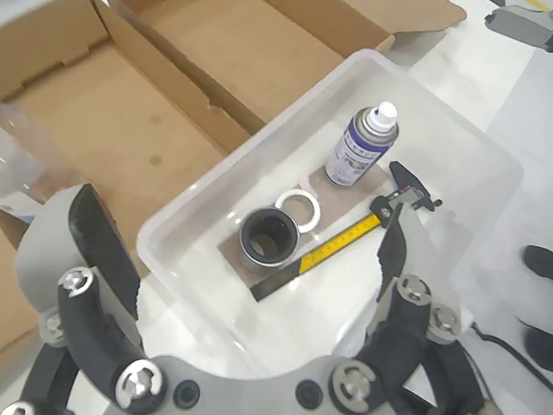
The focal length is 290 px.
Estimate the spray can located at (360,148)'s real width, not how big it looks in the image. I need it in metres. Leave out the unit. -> 0.041
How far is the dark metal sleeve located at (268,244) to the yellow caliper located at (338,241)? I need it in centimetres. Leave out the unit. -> 8.5
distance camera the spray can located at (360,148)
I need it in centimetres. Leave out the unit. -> 26.5
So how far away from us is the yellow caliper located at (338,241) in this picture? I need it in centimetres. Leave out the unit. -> 30.7
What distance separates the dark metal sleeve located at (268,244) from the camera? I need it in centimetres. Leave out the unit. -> 27.1
